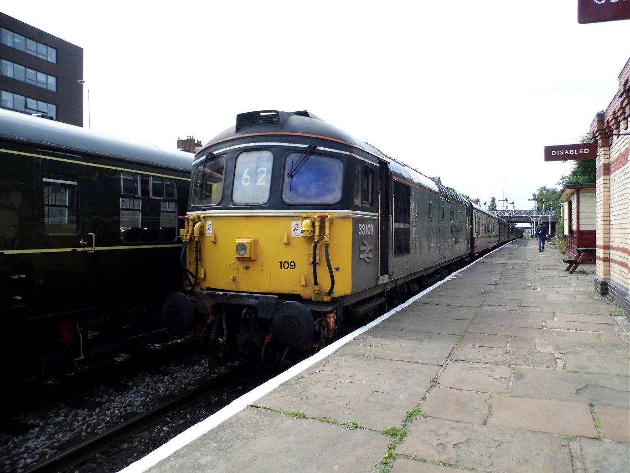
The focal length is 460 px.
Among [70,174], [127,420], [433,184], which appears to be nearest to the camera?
[127,420]

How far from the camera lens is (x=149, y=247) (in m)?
7.38

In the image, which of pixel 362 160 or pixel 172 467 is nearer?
pixel 172 467

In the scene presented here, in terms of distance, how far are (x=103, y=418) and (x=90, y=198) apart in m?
2.91

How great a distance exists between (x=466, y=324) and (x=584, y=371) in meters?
2.47

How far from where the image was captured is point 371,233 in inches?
269

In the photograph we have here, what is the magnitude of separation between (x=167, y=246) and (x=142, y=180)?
46.0 inches

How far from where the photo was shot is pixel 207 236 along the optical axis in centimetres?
656

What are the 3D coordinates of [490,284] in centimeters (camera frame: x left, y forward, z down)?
(-461, 1217, 127)

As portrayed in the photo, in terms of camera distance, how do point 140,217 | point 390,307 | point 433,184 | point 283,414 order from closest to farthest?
point 283,414 < point 140,217 < point 390,307 < point 433,184

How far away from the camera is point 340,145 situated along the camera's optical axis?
6168mm

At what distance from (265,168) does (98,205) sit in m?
2.42

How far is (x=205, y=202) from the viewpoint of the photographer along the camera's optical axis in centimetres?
676

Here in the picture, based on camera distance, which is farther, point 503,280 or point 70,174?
point 503,280

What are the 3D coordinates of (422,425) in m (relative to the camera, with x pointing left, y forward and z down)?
(-0.83, 3.58, 1.46)

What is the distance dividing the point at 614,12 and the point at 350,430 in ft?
15.5

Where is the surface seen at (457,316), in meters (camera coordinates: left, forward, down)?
(-2.44, 7.93, 1.36)

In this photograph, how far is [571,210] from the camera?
70.4ft

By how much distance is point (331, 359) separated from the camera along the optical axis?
5.31m

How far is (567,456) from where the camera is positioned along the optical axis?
3.05 meters

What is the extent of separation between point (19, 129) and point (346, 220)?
410cm

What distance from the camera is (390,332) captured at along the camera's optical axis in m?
6.68
